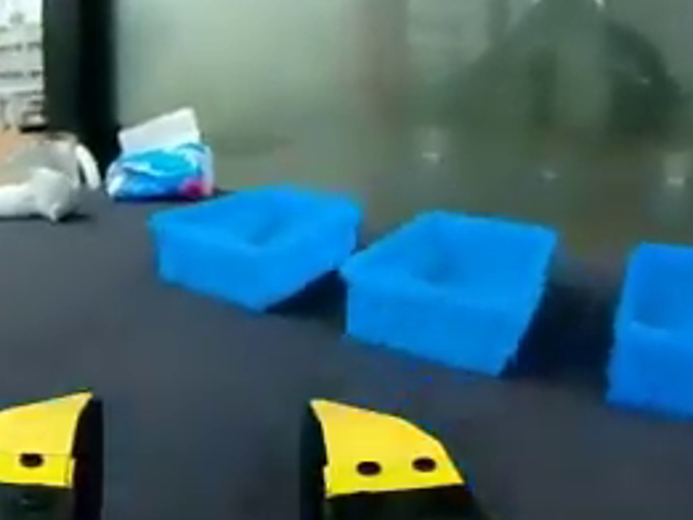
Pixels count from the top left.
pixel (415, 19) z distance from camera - 0.568 m
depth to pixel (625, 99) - 0.490 m
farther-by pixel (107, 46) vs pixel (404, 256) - 0.374 m
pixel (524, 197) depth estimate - 0.573 m
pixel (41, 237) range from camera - 0.525 m
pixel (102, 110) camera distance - 0.844 m
